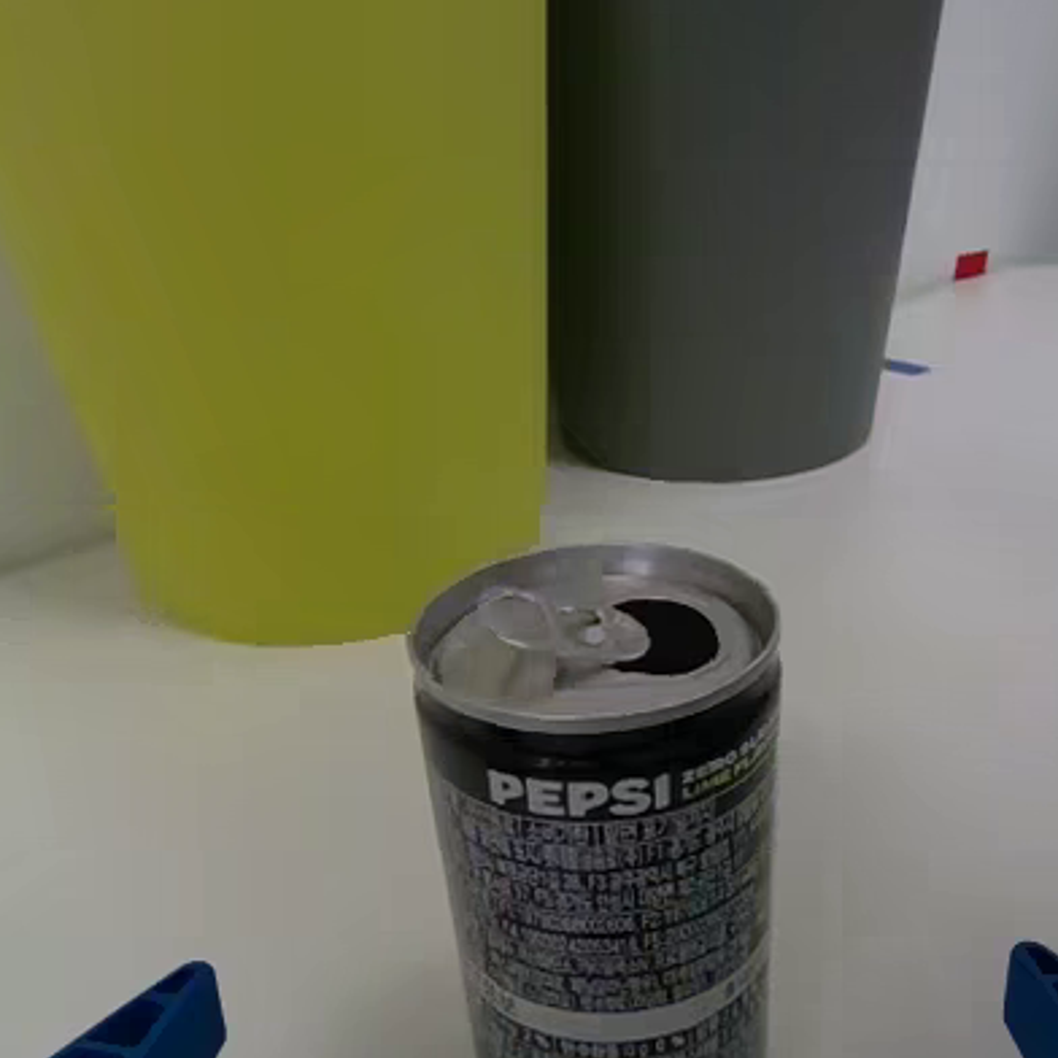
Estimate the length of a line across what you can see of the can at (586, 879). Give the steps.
Physical size: about 4.7 cm
Opposite edges: (449, 879), (770, 879)
Size in the image = 770 - 449 = 321 px
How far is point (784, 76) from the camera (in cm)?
38.4
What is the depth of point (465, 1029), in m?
0.218
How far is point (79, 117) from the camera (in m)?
0.269
